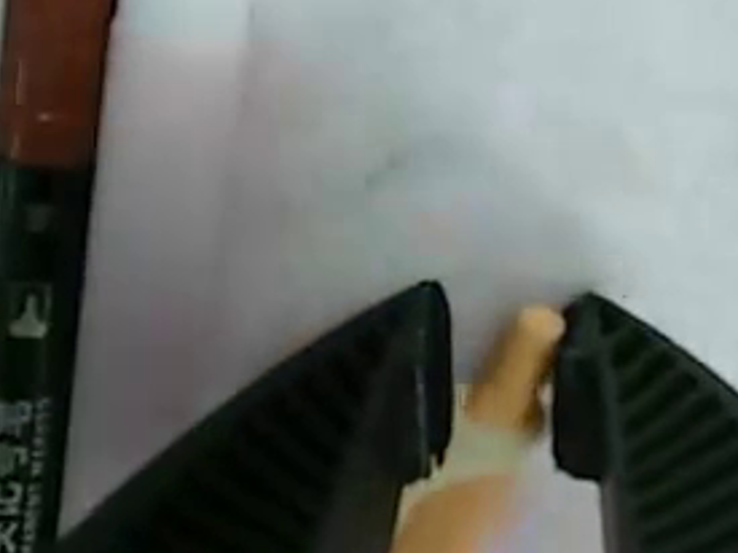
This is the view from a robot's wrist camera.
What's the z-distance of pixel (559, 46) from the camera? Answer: 12.3 cm or so.
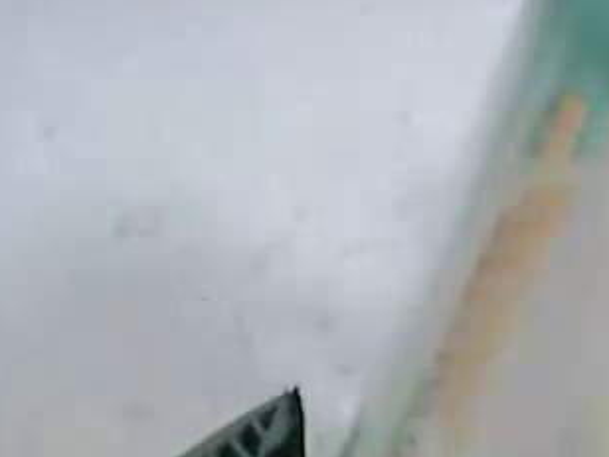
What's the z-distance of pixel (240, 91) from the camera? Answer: 38.5 cm or so.
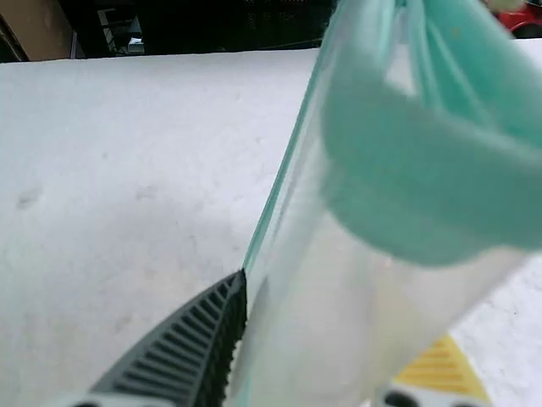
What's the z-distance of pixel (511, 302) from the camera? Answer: 27.4 cm or so.
